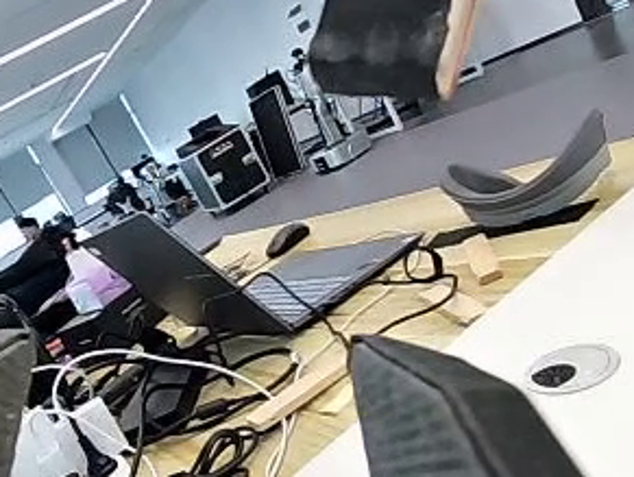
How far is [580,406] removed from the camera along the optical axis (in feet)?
1.437

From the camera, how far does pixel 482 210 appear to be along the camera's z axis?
829 mm

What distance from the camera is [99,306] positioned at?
1.230m

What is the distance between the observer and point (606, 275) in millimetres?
587

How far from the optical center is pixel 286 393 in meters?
0.645

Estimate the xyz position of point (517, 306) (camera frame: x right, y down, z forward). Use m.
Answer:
(0.170, 0.061, 0.610)

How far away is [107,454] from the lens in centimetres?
63.5

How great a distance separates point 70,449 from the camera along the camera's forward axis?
626 millimetres

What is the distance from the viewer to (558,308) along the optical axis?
0.573 metres

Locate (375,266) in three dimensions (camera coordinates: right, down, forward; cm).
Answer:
(7.5, 3.8, 89.7)

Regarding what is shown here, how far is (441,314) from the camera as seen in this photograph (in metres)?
0.682
